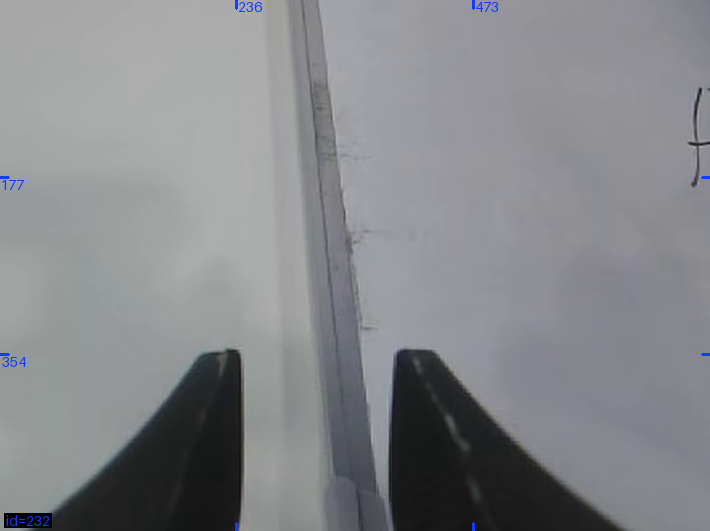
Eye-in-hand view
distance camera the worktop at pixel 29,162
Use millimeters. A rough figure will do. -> 395
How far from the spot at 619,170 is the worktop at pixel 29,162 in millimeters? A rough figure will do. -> 311
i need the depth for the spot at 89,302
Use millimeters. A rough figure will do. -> 352
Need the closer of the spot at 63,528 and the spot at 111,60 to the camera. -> spot at 63,528
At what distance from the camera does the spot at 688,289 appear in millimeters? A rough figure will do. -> 391
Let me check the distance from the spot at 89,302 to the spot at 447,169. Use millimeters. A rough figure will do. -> 195
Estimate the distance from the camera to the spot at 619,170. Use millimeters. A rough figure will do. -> 433
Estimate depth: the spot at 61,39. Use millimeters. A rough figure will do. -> 453
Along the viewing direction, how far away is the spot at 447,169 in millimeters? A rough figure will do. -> 421
